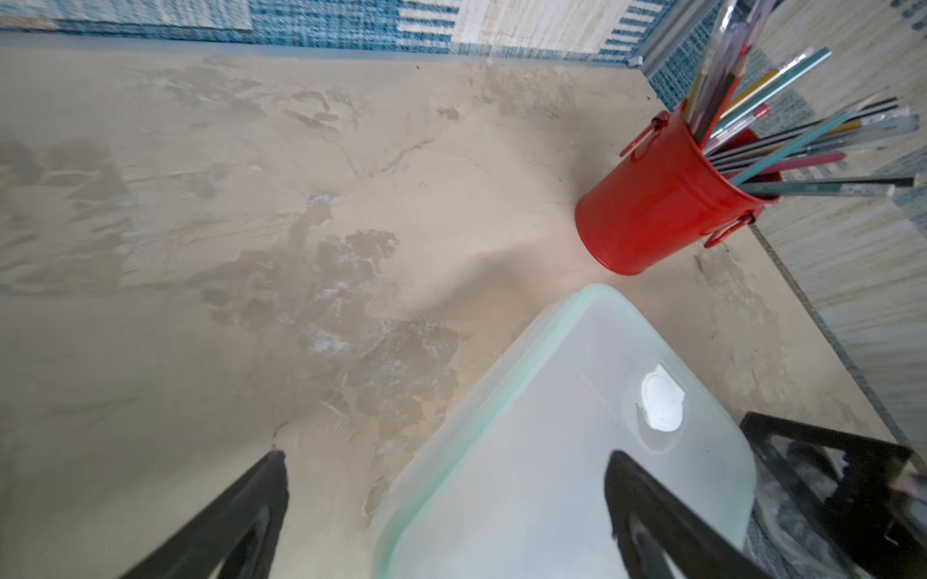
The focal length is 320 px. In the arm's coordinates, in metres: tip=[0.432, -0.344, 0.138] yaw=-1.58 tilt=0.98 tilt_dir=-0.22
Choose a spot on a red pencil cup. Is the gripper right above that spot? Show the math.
Red pencil cup: at (664, 201)
Going straight down, the gripper lands at: (389, 463)
Offset right in the image: about 0.187 m
Offset up in the image: about 0.168 m
Image right, in the arm's axes = (cos(yaw), sin(yaw)) = (cos(-1.58), sin(-1.58)) = (-0.009, -1.000)
Image up, in the arm's axes = (-sin(yaw), cos(yaw)) = (1.000, -0.009)
Move = offset right * image right + offset up * image up = 0.187 * (-0.009, -1.000) + 0.168 * (1.000, -0.009) = (0.166, -0.189) m
New position = tip + move = (0.432, -0.344) + (0.166, -0.189) = (0.598, -0.533) m
Length of the move = sqrt(0.166^2 + (-0.189)^2) = 0.252 m
Lined up (within 0.02 m)? 0.252 >= 0.02, so no
